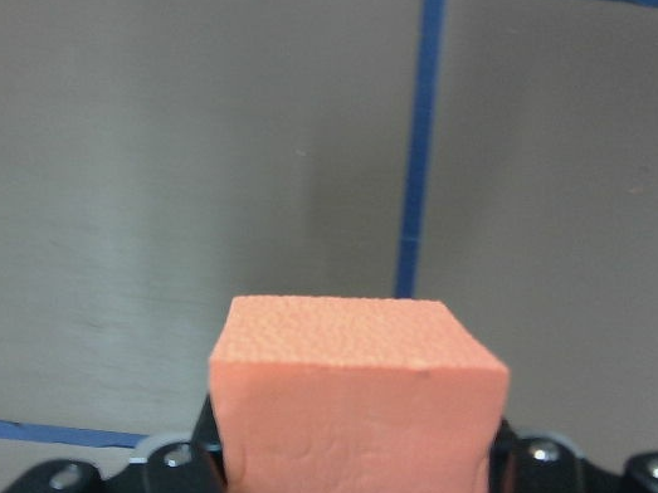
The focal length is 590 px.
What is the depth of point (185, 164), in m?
0.269
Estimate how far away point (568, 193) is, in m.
0.272
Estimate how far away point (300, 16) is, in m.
0.254
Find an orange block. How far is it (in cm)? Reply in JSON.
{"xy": [359, 406], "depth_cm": 12.1}
